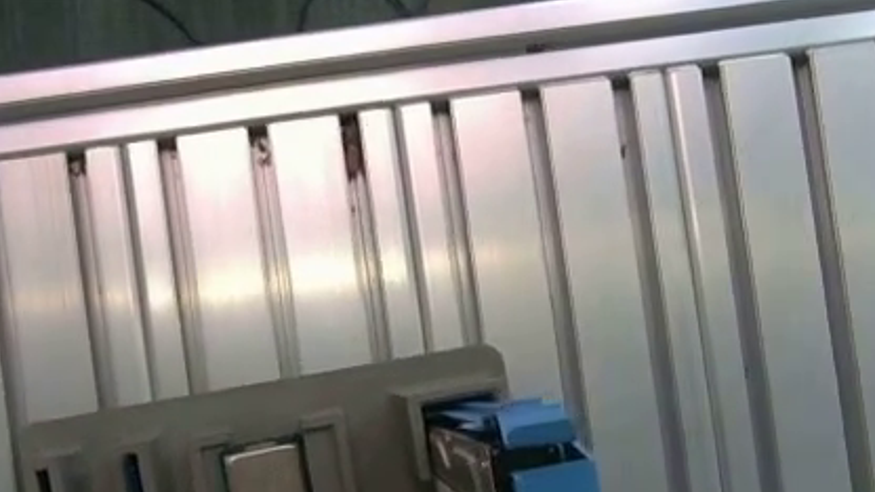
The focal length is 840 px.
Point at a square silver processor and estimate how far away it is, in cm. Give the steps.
Location: (263, 476)
Opposite edges: (229, 491), (303, 477)
Size in pixels = √((303 − 229)² + (491 − 477)²) = 75 px
Real size ≈ 3.1 cm
Depth = focal length × real size ÷ size in pixels = 840 × 3.1 ÷ 75 = 34.7 cm
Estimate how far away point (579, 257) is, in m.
0.362
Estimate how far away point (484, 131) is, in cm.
36.3
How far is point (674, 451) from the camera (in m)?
0.363
